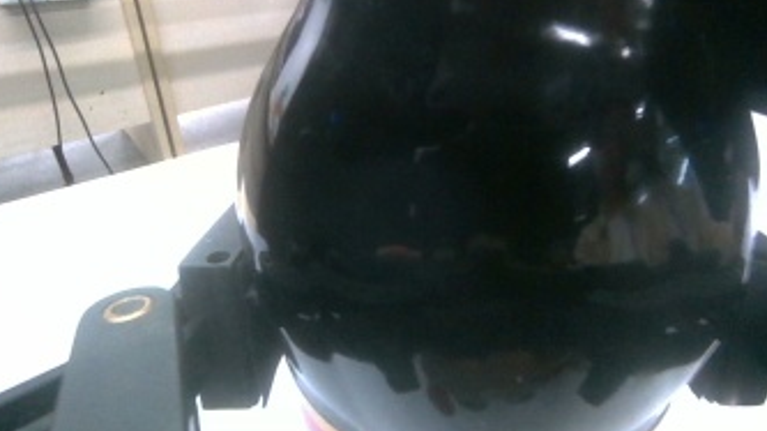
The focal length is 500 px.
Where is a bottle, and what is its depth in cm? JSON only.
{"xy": [500, 174], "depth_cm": 5.7}
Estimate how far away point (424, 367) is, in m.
0.07
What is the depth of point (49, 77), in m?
1.15
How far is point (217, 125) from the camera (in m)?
1.52
